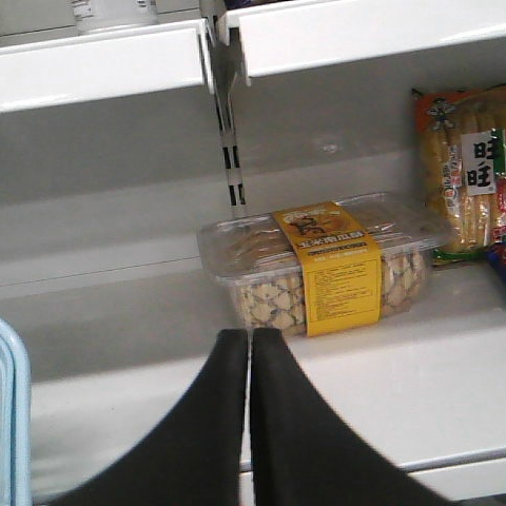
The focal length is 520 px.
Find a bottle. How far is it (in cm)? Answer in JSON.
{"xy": [95, 15], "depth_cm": 31.0}
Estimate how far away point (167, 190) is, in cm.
65.8
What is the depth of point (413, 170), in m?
0.66
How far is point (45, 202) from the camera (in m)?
0.66
